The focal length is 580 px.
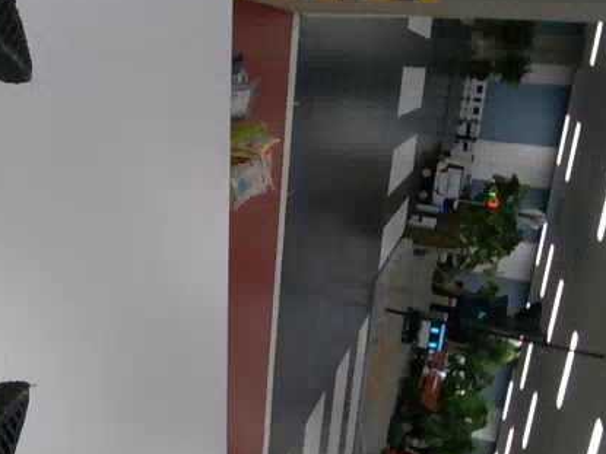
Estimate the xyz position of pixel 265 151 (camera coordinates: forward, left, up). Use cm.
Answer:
(214.0, 14.4, 28.3)

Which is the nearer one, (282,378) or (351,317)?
(282,378)

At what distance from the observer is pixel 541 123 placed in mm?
12117

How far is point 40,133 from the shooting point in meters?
0.332

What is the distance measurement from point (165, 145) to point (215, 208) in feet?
0.393

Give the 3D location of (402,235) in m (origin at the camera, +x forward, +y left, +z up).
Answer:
(8.520, -1.436, -0.129)

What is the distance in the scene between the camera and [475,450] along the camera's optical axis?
35.824 ft

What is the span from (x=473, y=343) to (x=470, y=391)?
961 millimetres

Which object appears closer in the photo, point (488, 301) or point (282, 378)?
point (282, 378)

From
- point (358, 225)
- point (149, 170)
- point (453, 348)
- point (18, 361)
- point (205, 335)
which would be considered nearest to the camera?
point (18, 361)

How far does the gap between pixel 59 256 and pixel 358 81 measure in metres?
4.495

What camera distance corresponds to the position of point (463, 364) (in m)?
11.645

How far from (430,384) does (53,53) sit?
11634 mm

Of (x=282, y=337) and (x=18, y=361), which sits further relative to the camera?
(x=282, y=337)

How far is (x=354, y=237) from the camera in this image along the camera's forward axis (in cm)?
545.4

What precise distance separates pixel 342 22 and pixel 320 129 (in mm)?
749

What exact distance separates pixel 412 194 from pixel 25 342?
8.854 m

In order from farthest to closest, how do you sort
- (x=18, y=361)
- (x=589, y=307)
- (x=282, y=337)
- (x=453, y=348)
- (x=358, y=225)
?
(x=453, y=348)
(x=589, y=307)
(x=358, y=225)
(x=282, y=337)
(x=18, y=361)

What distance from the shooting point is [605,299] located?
6.915m

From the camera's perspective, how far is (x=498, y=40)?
11980 mm

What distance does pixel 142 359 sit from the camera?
0.489 metres

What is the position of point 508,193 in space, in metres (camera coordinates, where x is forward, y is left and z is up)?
(10.130, -3.521, 0.577)

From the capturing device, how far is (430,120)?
9.308m
